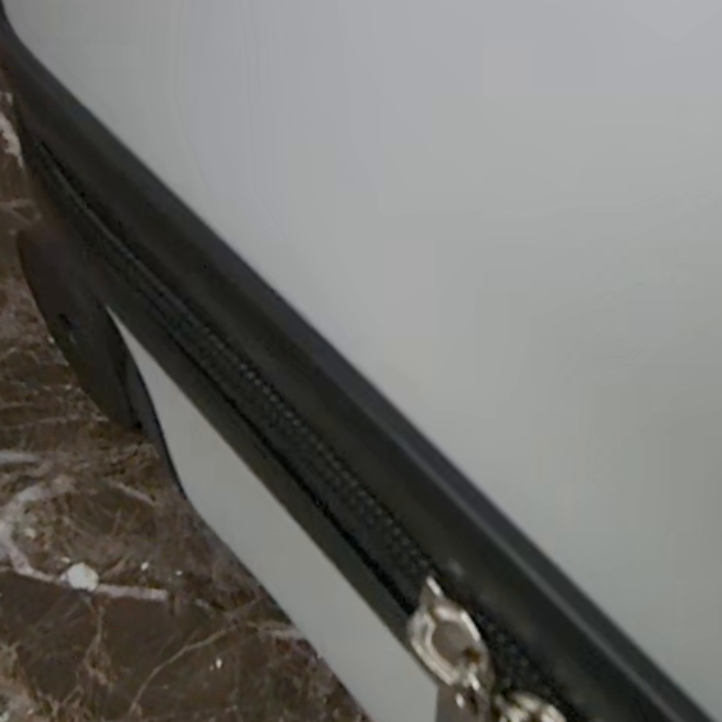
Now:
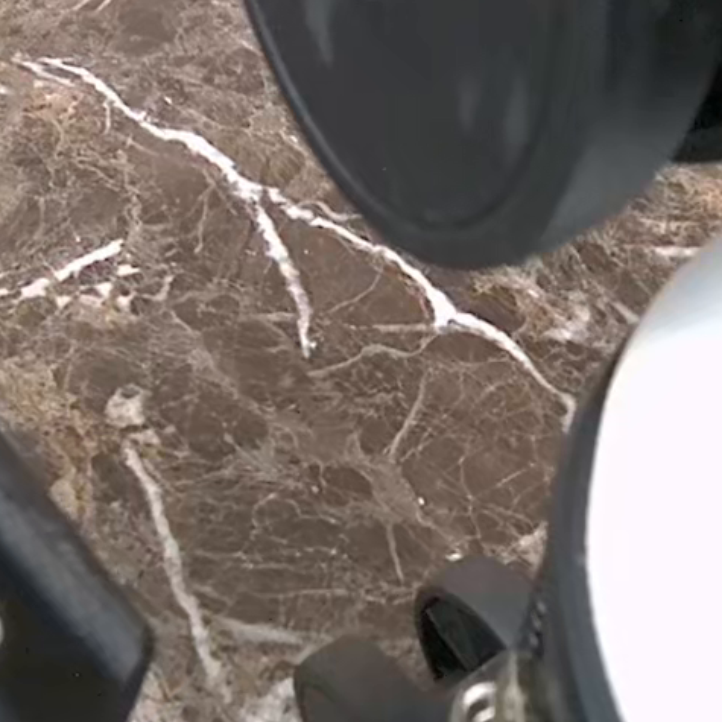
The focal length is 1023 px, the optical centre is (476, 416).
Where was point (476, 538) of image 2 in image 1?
hidden
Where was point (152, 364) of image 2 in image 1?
out of view
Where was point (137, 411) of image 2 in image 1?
out of view
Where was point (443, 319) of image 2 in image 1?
hidden
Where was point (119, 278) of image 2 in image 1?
out of view
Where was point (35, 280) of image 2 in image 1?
out of view
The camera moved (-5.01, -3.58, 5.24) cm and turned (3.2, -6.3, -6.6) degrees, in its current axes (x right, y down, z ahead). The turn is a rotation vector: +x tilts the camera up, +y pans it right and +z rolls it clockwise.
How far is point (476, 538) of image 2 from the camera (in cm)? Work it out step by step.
Same point in image 1: hidden, so can't triangulate
Depth ≈ 26.9 cm
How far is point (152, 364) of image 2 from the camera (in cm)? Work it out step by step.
Same point in image 1: out of view, so can't triangulate
Depth ≈ 31.4 cm
